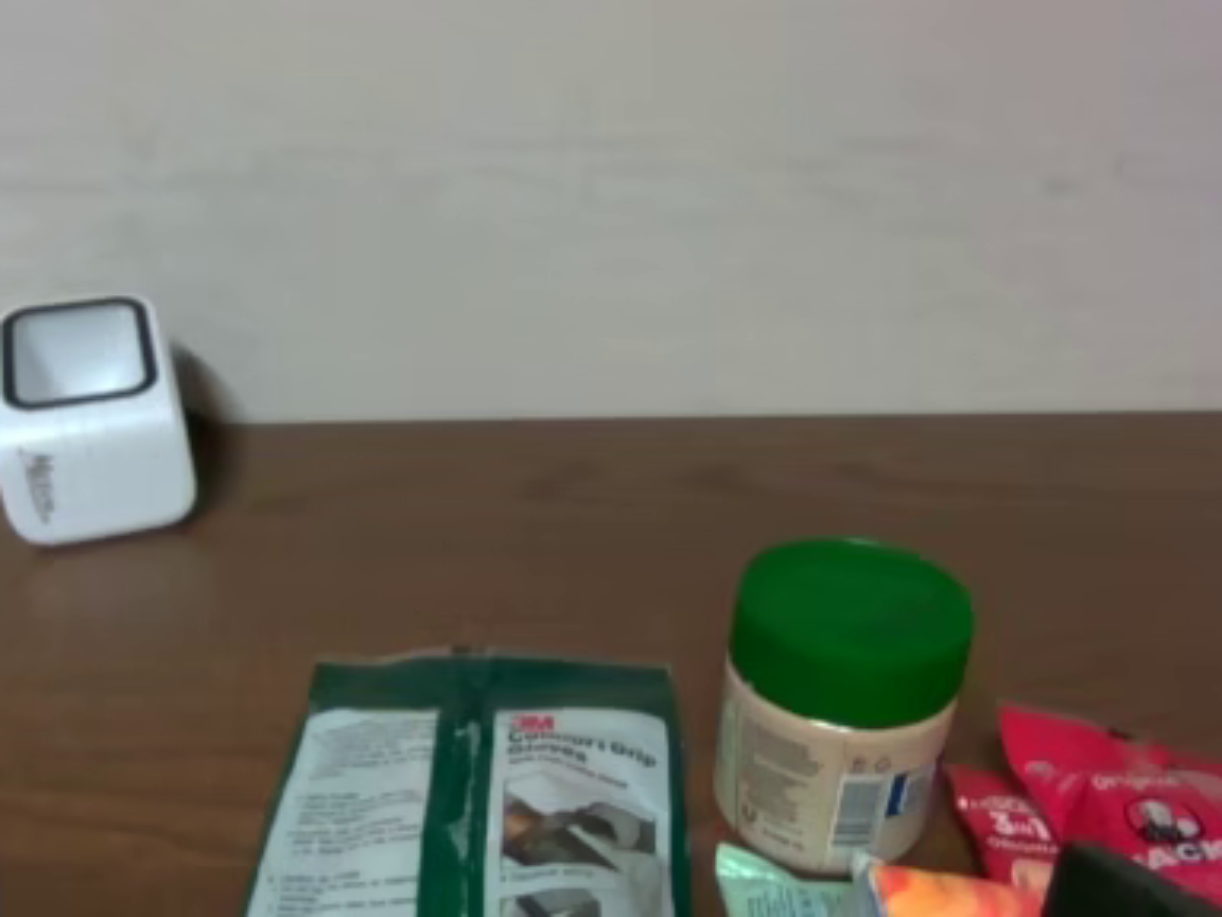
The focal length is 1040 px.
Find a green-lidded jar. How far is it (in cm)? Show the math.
Position in the image: (854, 616)
Edge pixels: (727, 684), (945, 727)
Span in the image = √((945 - 727)² + (727 - 684)²) = 222 px
Physical span ≈ 6.0 cm
Depth = focal length · physical span / span in the image = 1040 · 6.0 / 222 = 28.1 cm
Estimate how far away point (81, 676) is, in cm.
41.2
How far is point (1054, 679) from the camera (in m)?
0.40
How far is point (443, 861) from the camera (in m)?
0.30
